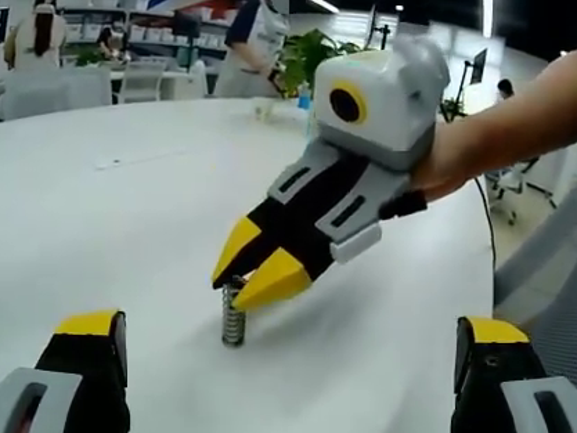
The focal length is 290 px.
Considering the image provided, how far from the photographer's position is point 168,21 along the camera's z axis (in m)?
3.979

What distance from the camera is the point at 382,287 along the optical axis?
0.284 m

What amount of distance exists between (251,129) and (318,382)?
2.432 feet

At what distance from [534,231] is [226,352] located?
15.05 inches

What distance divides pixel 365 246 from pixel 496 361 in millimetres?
115

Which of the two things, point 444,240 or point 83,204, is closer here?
point 83,204

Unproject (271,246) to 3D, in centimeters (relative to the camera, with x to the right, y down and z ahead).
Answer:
(-1.1, 2.0, 19.4)

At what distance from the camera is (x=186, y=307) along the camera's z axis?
223mm

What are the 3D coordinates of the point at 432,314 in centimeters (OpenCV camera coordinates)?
(13.8, 9.9, 25.0)

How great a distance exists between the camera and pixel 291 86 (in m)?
0.861

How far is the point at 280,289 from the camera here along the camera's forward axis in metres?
0.167

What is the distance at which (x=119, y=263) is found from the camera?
9.77 inches

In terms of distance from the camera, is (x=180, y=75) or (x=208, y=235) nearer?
(x=208, y=235)

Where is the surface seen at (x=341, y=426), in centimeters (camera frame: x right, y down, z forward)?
(3.1, 13.6, 15.0)

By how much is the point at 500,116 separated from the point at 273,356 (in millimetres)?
263

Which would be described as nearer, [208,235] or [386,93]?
[386,93]

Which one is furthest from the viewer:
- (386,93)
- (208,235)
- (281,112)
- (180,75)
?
(180,75)

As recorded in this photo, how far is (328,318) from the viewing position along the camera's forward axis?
0.781 ft

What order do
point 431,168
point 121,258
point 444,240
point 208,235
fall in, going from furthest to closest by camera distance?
point 444,240, point 208,235, point 121,258, point 431,168

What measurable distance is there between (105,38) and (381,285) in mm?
4035

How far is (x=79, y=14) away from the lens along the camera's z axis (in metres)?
2.837

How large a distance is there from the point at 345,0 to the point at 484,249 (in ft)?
18.342

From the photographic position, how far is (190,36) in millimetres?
3232
